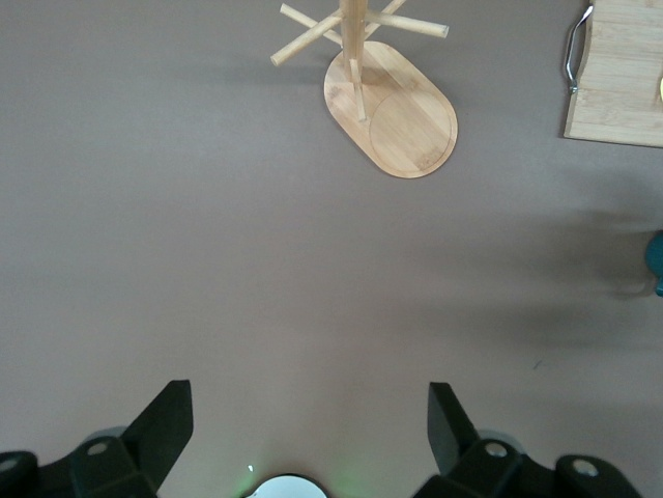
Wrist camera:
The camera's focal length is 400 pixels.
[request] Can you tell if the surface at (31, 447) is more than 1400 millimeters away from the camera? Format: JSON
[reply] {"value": false}
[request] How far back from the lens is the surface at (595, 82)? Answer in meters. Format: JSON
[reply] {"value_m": 0.560}
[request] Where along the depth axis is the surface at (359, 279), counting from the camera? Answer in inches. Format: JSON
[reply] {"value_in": 25.1}
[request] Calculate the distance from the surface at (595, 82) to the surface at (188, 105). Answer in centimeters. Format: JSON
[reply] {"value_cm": 58.9}
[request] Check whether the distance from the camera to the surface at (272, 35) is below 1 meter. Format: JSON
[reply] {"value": true}
